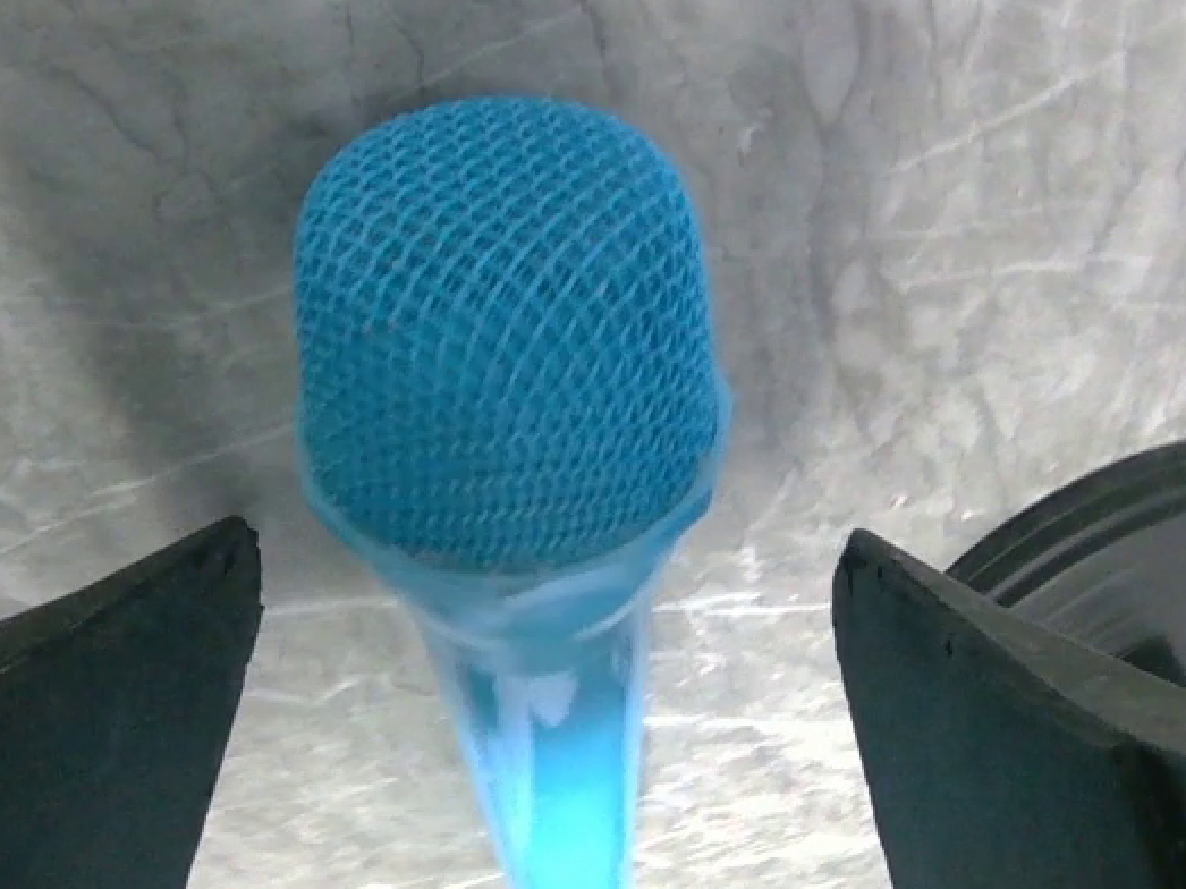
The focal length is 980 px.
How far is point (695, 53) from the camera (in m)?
0.117
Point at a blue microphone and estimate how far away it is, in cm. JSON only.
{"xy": [511, 427], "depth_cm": 9.1}
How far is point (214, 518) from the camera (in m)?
0.148
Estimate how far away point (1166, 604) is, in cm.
23.0
